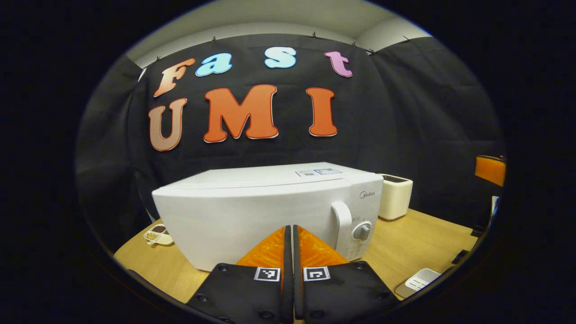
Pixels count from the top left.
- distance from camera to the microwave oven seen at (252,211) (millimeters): 154
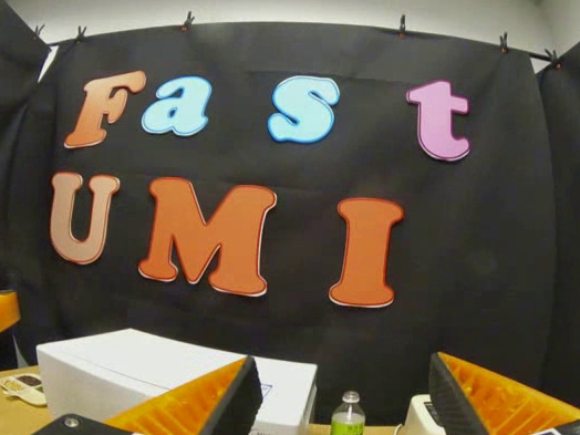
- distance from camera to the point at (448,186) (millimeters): 802
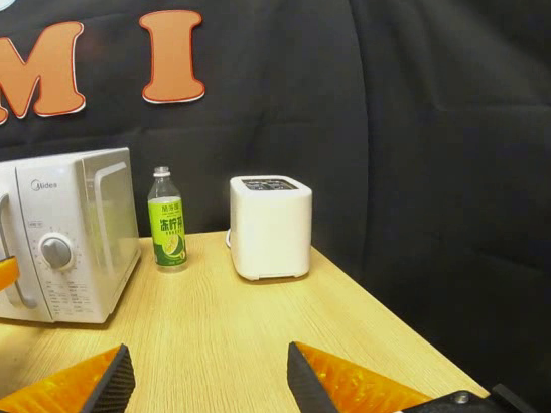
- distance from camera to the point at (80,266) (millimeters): 309
